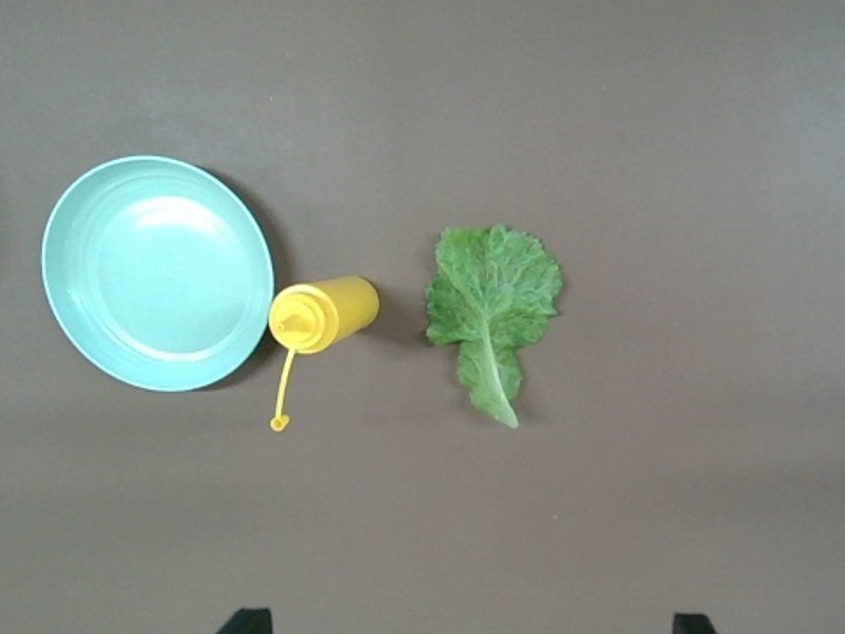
Width of the mint-green plate greater than 0.47 m? Write 1 for yes and 0 for no.
0

Between the mint-green plate and the yellow squeeze bottle, what's closest to the camera?
yellow squeeze bottle

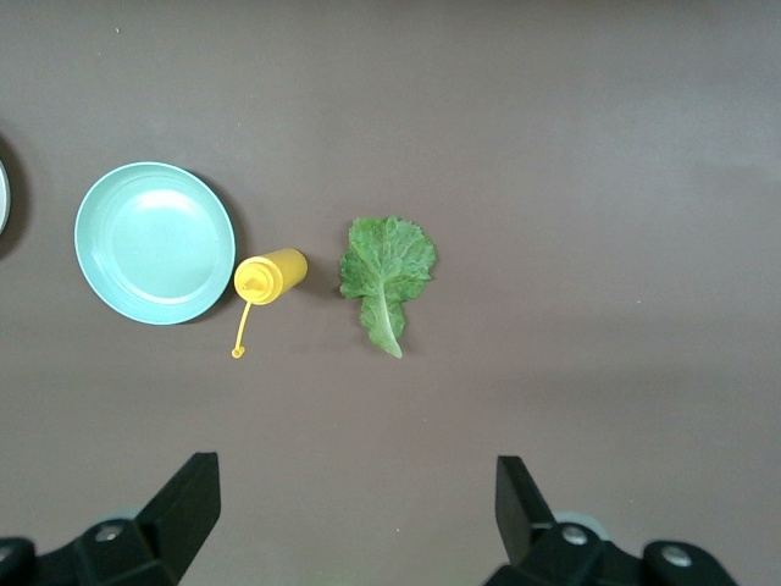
Between the yellow squeeze bottle and the mint-green plate seen at (155, 243), what's closest to the camera?
yellow squeeze bottle

